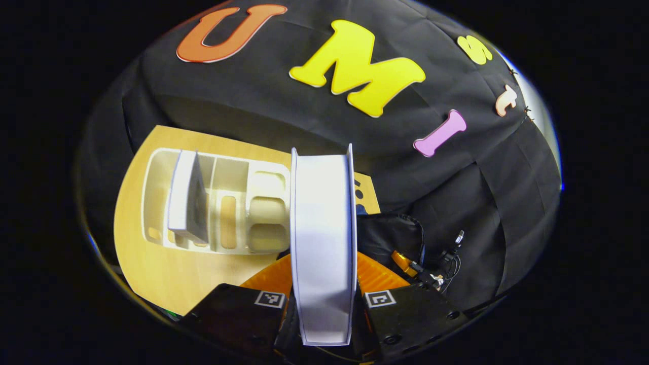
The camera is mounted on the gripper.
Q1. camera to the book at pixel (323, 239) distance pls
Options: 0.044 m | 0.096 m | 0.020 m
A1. 0.096 m

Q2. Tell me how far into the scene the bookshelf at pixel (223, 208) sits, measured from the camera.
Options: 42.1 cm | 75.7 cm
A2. 42.1 cm

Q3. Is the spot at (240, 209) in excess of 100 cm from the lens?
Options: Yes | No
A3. No

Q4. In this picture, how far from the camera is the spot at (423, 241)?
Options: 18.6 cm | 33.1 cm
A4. 33.1 cm

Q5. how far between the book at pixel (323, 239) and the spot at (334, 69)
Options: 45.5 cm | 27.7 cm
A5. 45.5 cm

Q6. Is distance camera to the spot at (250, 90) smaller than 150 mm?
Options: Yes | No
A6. No

